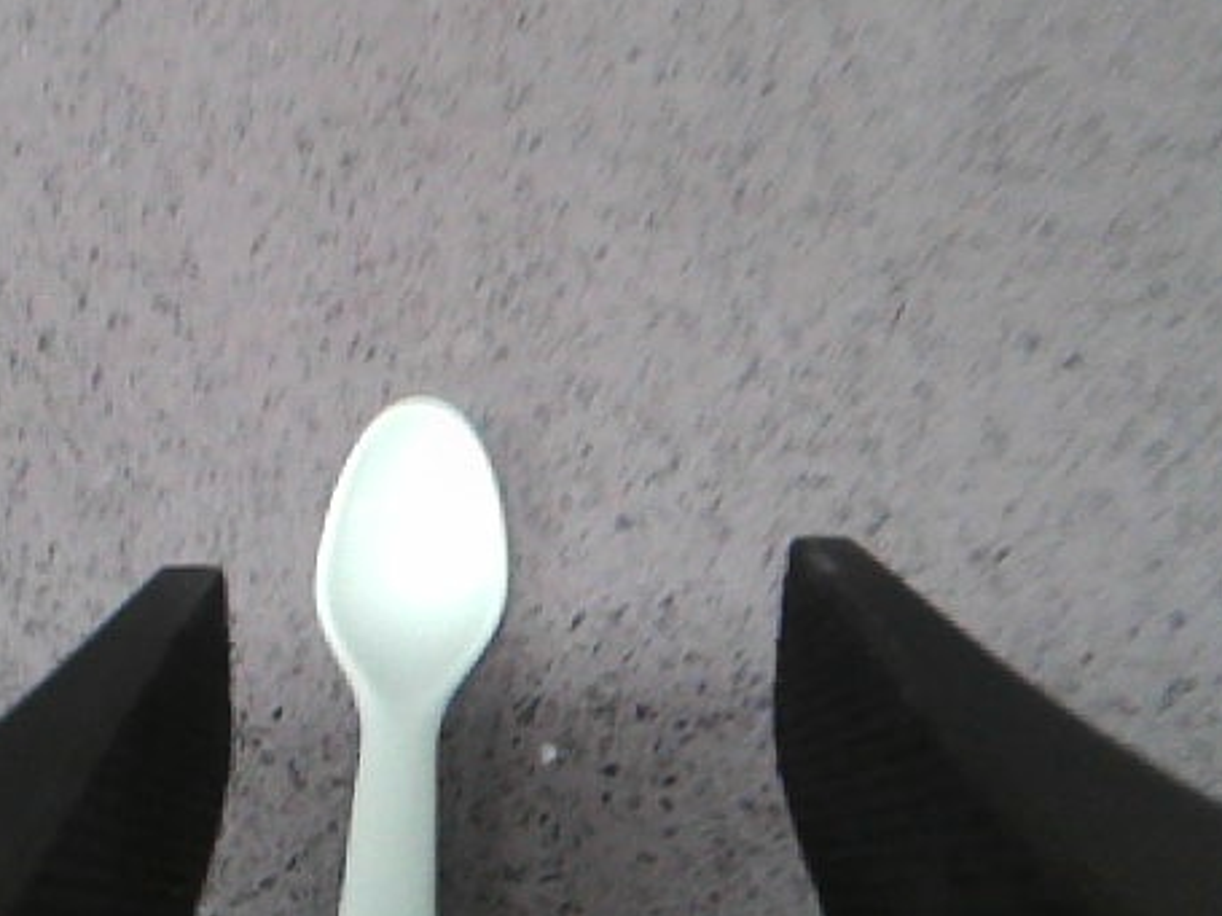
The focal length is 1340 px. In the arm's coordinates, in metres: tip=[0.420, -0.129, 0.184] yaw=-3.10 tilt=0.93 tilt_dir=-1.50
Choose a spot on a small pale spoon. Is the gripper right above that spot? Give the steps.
Small pale spoon: pixel (412, 543)
Going straight down, the gripper lands at: (511, 870)
Offset right in the picture ≈ -0.018 m
Offset up in the picture ≈ 0.054 m
Picture right, in the arm's axes = (cos(yaw), sin(yaw)) = (cos(-3.10), sin(-3.10)) = (-0.999, -0.042)
Picture up, in the arm's axes = (-sin(yaw), cos(yaw)) = (0.042, -0.999)
Move = offset right × picture right + offset up × picture up = -0.018 × (-0.999, -0.042) + 0.054 × (0.042, -0.999) = (0.020, -0.053) m
Target = tip + move = (0.420, -0.129) + (0.020, -0.053) = (0.440, -0.182) m
Length of the move = √(0.020² + (-0.053)²) = 0.057 m
Lined up (within 0.02 m)? 0.057 ≥ 0.02, so no
